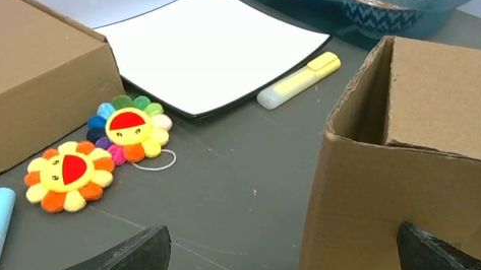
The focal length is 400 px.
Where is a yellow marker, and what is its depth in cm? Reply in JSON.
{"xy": [320, 67], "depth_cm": 43.9}
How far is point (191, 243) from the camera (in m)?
0.30
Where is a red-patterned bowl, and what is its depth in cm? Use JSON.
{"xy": [377, 18], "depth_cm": 46.4}
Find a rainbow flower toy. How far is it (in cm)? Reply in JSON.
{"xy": [130, 128], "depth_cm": 34.8}
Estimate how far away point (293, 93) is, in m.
0.42
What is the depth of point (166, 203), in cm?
31.9
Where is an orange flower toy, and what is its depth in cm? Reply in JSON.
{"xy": [72, 174], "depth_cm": 30.9}
